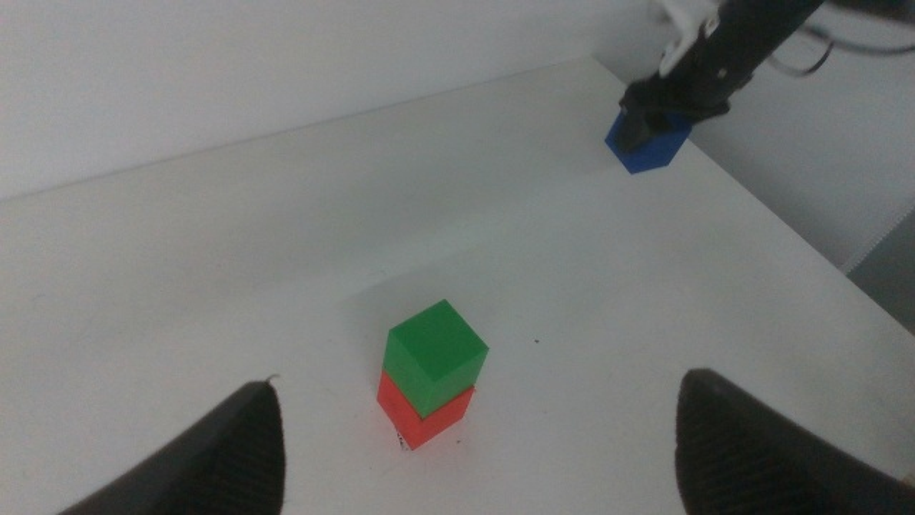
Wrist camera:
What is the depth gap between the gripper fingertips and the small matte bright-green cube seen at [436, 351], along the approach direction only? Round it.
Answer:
28 centimeters
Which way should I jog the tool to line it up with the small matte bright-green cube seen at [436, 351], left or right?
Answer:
left
